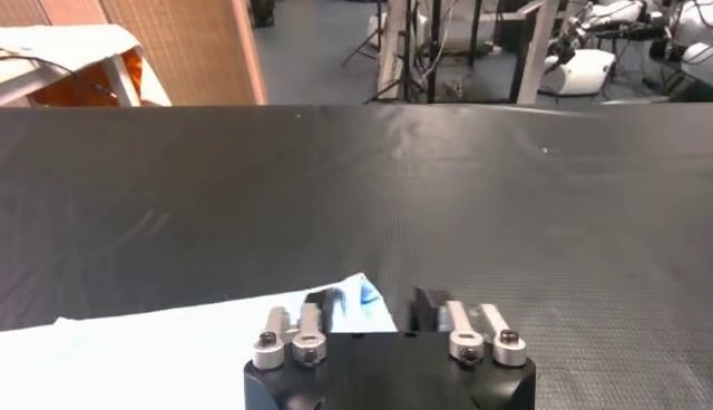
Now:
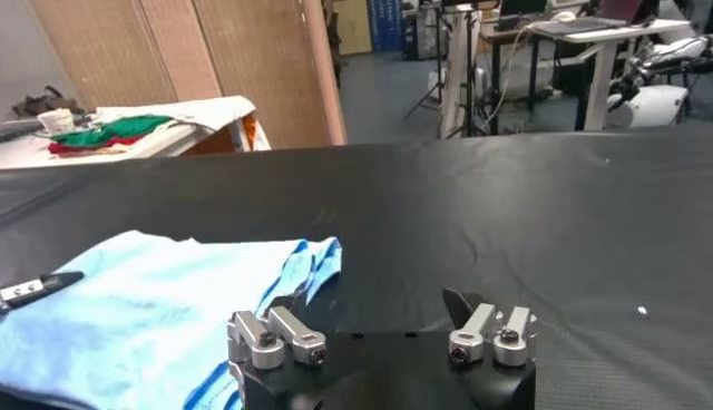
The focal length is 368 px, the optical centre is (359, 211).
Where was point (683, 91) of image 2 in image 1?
[611, 58]
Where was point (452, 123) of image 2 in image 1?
[389, 75]
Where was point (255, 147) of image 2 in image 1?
[144, 97]
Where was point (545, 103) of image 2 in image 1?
[485, 58]
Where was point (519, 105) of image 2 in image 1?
[460, 59]
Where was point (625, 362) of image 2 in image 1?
out of view
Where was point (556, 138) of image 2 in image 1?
[486, 112]
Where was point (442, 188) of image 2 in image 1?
[330, 182]
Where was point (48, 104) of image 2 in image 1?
out of view
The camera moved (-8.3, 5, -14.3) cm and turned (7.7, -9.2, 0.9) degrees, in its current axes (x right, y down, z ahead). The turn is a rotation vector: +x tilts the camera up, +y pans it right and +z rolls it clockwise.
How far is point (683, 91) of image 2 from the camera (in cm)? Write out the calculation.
Same point in image 1: (611, 58)
Lens distortion: small
Without the rotation = (611, 58) rotated by (-7.7, 9.2, -0.9) degrees = (691, 93)
Disparity in x = 691 - 683 = 8 px, too small to triangulate
Depth by eye ≈ 230.5 cm
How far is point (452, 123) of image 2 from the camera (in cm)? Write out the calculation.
Same point in image 1: (389, 75)
Lens distortion: small
Without the rotation = (389, 75) rotated by (-7.7, 9.2, -0.9) degrees = (446, 125)
Disparity in x = 446 - 452 = -6 px, too small to triangulate
Depth by eye ≈ 262.7 cm
